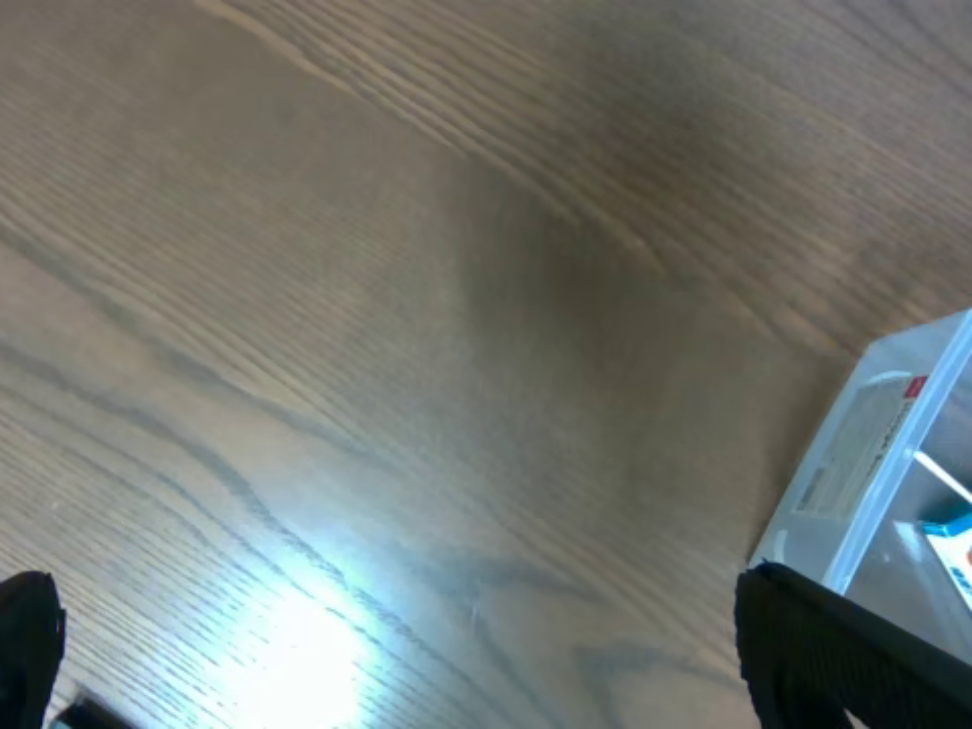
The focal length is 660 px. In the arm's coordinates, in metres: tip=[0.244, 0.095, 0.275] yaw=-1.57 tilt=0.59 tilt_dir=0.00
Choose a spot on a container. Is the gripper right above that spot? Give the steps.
Container: pixel (934, 365)
Where the gripper would land: (418, 492)
Error right in the picture: about 0.234 m
Error up in the picture: about 0.063 m
Picture right, in the arm's axes = (cos(yaw), sin(yaw)) = (cos(-1.57), sin(-1.57)) = (0.001, -1.000)
Picture up, in the arm's axes = (-sin(yaw), cos(yaw)) = (1.000, 0.001)
Move = error right * picture right + error up * picture up = 0.234 * (0.001, -1.000) + 0.063 * (1.000, 0.001) = (0.063, -0.234) m
New position = tip + move = (0.244, 0.095) + (0.063, -0.234) = (0.307, -0.139) m
Length of the move = sqrt(0.063^2 + (-0.234)^2) = 0.242 m
Lined up (within 0.02 m)? 0.242 >= 0.02, so no
